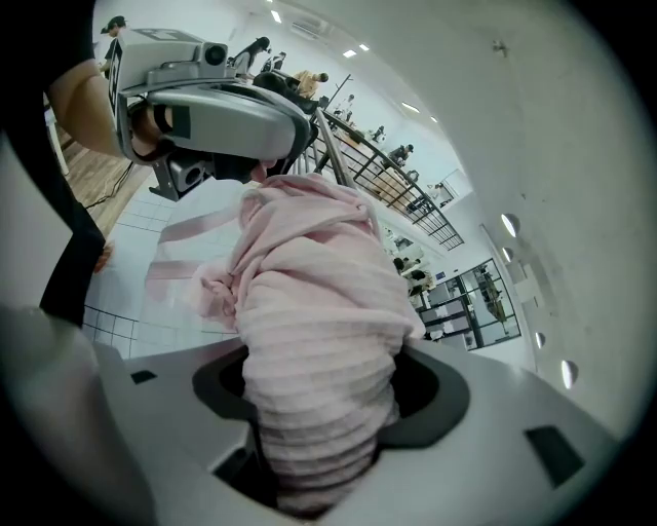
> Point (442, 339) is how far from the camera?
It's about 6.210 m away.
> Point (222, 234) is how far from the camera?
It's about 0.508 m away.
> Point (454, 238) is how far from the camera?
It's about 5.399 m away.
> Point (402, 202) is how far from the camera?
It's about 3.682 m away.
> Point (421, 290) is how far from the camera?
It's about 6.751 m away.
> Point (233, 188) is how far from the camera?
It's about 0.616 m away.
